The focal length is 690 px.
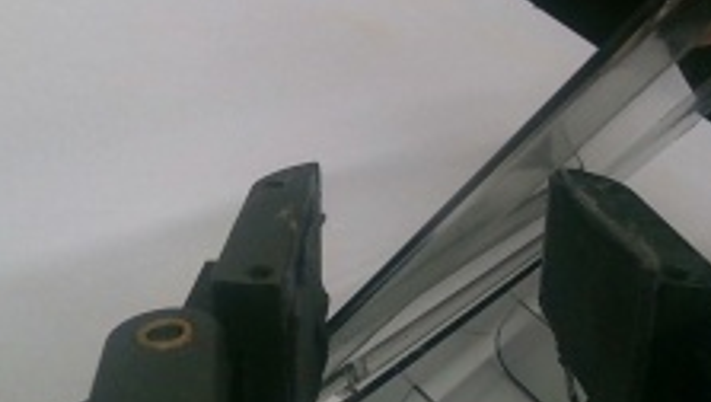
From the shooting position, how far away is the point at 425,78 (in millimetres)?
392

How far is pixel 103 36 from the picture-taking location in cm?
29.2

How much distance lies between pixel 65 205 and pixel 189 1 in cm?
17.3

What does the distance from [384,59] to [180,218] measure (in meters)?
0.20

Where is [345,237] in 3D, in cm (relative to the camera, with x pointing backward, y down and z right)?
(-24.9, 1.3, -0.3)

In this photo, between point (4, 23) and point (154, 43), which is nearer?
point (4, 23)

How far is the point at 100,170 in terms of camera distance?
0.23 metres

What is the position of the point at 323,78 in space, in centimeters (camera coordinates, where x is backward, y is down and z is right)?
(-34.2, -6.0, -1.6)

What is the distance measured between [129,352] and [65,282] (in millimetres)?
133

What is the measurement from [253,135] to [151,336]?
214 mm

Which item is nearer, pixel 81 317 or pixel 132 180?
pixel 81 317

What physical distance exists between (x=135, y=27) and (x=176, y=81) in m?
0.04

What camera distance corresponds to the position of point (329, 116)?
31.5 centimetres

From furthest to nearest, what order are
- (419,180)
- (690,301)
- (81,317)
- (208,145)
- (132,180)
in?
(419,180), (208,145), (132,180), (81,317), (690,301)

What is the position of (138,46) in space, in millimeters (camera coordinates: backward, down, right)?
(-298, -66, -93)

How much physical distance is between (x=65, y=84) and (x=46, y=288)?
101mm

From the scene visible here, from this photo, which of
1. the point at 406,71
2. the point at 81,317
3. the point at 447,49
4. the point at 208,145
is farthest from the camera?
the point at 447,49

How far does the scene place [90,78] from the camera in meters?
0.27

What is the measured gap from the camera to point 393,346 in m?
0.15

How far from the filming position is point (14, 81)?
9.71 inches

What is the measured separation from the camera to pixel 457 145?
0.34m

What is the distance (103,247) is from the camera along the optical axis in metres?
0.20

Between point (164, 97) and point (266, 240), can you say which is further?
point (164, 97)
